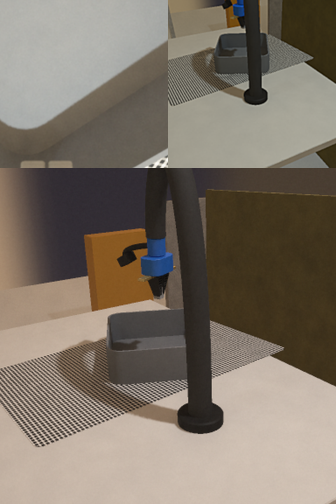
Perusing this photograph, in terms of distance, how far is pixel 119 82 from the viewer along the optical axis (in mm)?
284

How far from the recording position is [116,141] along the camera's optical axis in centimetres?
25.9

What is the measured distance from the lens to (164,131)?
0.772 feet

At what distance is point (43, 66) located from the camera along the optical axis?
0.265m

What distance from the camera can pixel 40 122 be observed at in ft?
0.967

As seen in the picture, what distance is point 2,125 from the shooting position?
291 millimetres

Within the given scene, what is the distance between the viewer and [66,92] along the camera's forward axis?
0.281m

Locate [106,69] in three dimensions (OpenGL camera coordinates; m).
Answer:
(0.020, 0.013, -0.275)

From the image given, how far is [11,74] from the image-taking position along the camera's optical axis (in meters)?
0.264

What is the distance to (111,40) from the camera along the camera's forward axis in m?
0.261
